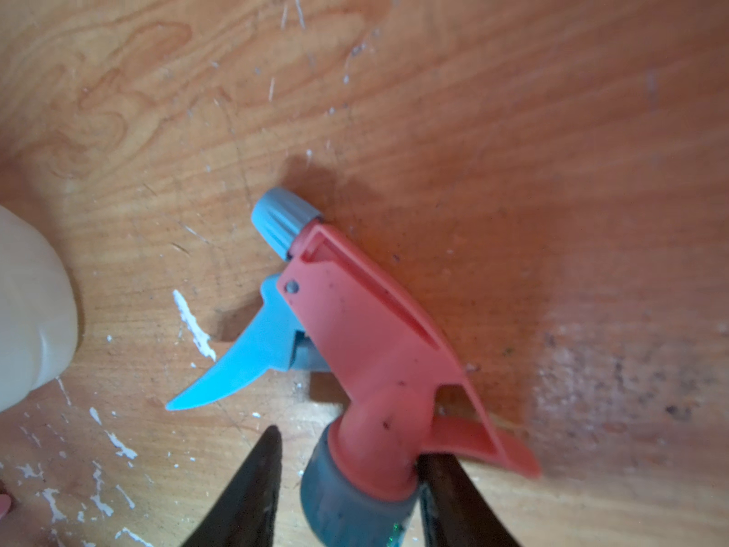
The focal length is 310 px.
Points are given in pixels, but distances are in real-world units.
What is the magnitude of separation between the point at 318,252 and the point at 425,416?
45mm

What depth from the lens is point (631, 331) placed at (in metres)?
0.077

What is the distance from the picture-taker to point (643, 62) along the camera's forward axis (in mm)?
63

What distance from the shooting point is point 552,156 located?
7.1 cm

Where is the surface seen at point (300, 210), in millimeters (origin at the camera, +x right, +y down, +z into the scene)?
(-17, -15, 79)

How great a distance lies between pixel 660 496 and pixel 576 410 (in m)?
0.030

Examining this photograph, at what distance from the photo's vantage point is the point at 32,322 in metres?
0.112

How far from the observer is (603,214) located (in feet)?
0.234

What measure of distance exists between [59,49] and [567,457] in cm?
19.9

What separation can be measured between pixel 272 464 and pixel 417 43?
0.348 ft

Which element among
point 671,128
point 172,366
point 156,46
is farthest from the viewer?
point 172,366

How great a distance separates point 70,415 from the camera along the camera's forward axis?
0.155 meters

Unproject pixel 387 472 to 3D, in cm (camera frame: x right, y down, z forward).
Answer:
(0.5, 4.3, 7.2)

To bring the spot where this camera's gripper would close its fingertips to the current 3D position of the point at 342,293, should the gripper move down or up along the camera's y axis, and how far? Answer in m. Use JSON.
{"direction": "up", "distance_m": 0.044}

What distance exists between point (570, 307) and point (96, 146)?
6.17 inches

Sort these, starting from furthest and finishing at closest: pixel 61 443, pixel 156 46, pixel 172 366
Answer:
pixel 61 443, pixel 172 366, pixel 156 46

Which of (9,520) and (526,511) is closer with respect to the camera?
(526,511)

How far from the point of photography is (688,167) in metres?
0.066

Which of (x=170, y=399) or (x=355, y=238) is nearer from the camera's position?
(x=355, y=238)

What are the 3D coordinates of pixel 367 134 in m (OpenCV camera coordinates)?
(0.001, -0.034, 0.080)

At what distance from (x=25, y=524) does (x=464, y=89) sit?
357mm

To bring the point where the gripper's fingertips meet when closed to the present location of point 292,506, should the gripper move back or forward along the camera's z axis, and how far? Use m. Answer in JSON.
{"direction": "forward", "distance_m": 0.030}

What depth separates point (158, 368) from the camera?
4.95 inches

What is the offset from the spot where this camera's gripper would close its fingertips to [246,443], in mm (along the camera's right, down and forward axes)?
(-44, 16, 27)

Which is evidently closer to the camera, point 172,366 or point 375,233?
point 375,233

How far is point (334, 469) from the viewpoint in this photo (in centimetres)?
7.3

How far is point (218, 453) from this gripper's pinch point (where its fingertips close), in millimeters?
72
